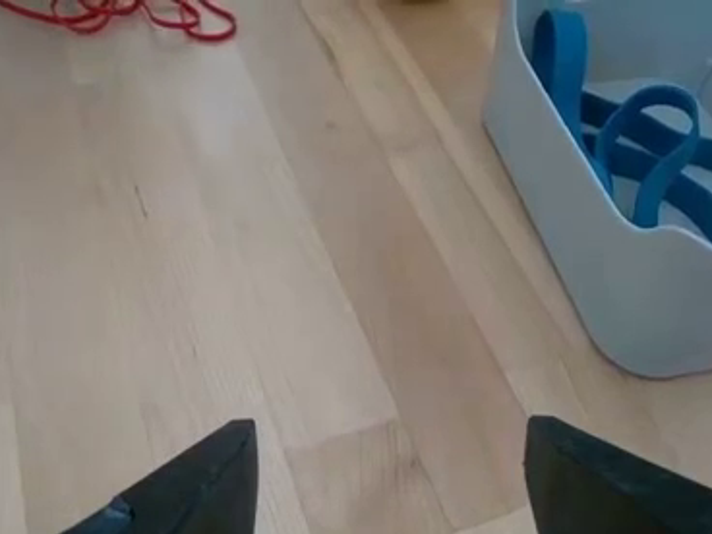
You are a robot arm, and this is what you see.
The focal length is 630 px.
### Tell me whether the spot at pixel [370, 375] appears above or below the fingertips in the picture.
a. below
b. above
b

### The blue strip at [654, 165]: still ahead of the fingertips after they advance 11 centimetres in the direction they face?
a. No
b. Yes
b

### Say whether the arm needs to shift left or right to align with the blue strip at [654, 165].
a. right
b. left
a

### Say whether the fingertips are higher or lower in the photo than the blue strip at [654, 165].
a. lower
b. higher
a

